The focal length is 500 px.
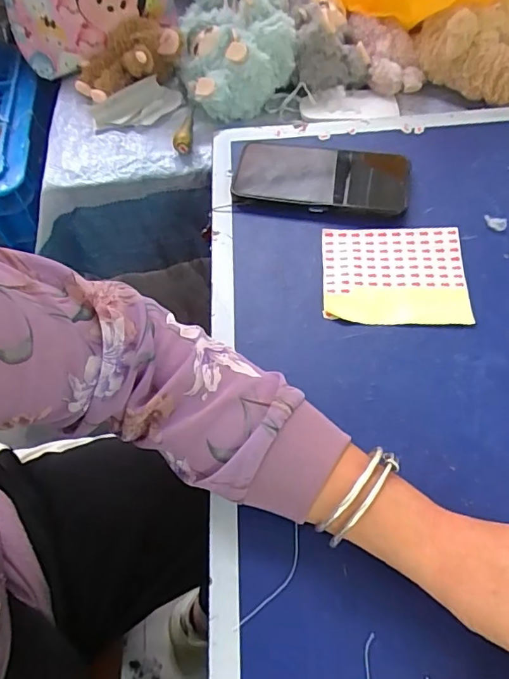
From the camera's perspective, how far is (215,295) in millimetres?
428

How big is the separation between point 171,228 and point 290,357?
0.289m

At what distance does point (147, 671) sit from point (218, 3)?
91.5 cm

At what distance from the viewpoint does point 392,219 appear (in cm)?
45.4

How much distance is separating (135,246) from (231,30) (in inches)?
10.33

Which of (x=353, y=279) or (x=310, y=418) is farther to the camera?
(x=353, y=279)

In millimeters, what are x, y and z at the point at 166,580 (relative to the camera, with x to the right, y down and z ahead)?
(-82, 225, 466)

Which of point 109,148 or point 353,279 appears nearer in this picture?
point 353,279

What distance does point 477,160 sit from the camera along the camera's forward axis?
49.1 cm

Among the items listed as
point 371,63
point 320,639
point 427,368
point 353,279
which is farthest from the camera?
point 371,63

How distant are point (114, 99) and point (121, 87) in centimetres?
1.8

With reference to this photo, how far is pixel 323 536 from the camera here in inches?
12.70

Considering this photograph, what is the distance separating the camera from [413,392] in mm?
381

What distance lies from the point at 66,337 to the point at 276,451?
143 millimetres

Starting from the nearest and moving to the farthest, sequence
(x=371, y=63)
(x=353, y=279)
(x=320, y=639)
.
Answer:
(x=320, y=639)
(x=353, y=279)
(x=371, y=63)

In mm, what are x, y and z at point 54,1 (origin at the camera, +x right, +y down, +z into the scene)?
(-219, -370, 545)

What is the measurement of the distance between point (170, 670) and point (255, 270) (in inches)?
25.80

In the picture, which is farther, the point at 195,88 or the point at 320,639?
the point at 195,88

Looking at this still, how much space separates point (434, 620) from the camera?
0.305 metres

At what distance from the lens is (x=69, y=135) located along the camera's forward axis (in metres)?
0.572

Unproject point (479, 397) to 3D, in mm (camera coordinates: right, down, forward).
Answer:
(170, 44, 376)

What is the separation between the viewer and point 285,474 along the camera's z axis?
0.303 metres

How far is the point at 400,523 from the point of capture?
27.5 centimetres
